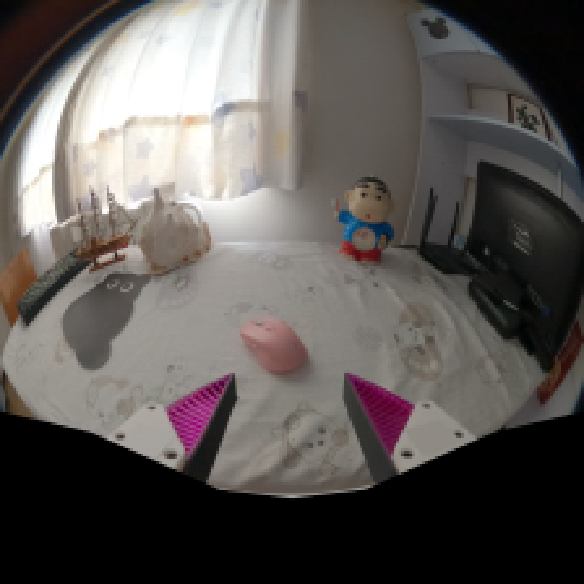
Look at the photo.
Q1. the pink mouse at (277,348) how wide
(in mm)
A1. 57 millimeters

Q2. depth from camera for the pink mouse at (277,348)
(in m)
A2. 0.291 meters

